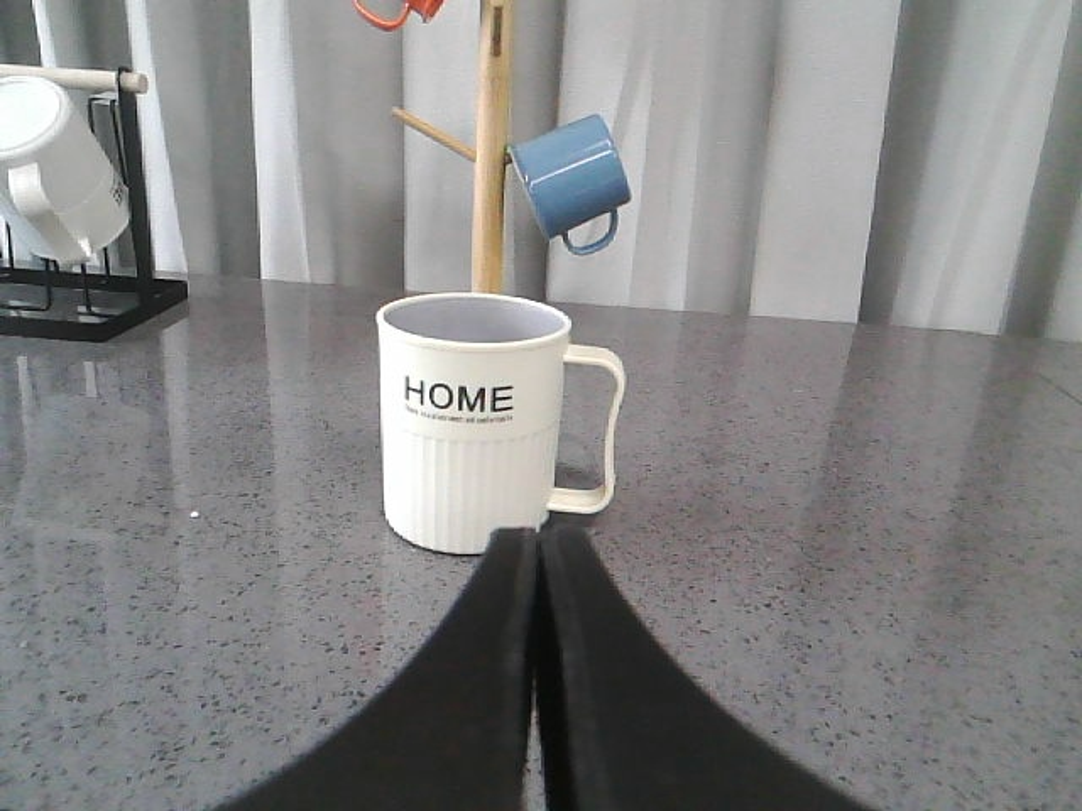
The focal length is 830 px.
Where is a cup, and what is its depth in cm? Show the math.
Position in the image: (61, 190)
Endpoints: (64, 92), (64, 264)
Span in the image = 264 − 92 = 172 px
Real span ≈ 11.2 cm
Distance = focal length × real span / span in the image = 830 × 11.2 / 172 = 54.0 cm
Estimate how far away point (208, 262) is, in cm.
80.6
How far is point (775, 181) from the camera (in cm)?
71.2
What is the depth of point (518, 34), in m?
0.711
